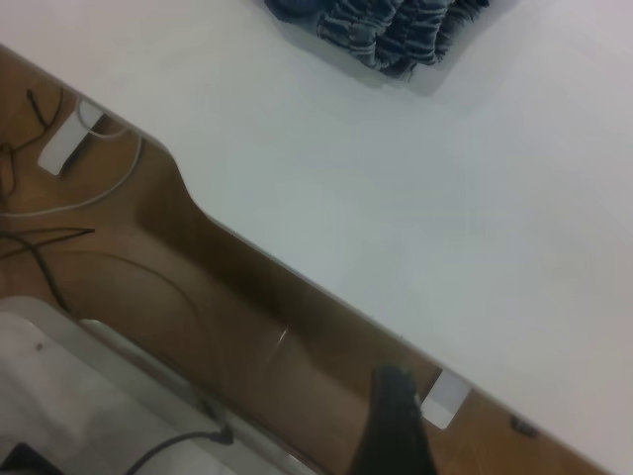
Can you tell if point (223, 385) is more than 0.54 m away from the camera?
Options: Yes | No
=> Yes
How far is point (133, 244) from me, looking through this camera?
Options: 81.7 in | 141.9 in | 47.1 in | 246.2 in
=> 47.1 in
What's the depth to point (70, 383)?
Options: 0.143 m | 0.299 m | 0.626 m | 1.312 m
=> 0.626 m
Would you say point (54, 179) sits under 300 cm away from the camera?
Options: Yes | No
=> Yes
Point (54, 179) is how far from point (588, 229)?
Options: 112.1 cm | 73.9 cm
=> 112.1 cm
